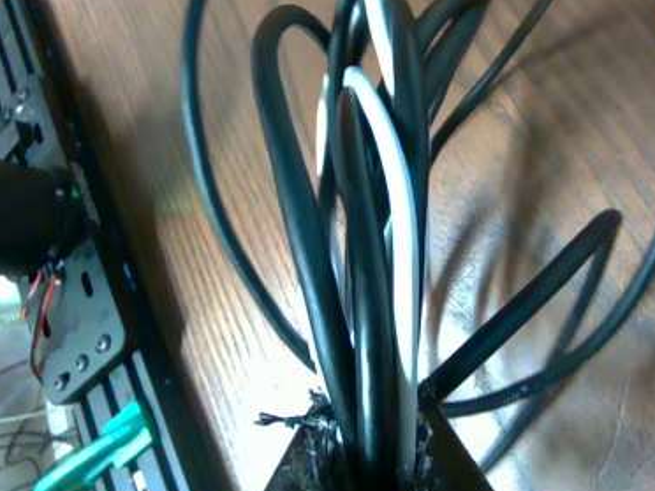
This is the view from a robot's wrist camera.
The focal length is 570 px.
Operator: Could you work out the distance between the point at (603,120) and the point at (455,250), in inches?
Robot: 2.9
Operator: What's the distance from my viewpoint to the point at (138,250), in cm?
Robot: 33.3
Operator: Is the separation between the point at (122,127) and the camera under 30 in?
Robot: yes
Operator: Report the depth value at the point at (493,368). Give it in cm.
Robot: 21.3
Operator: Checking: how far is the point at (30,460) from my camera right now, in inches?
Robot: 71.0
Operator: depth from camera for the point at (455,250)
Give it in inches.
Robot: 9.0
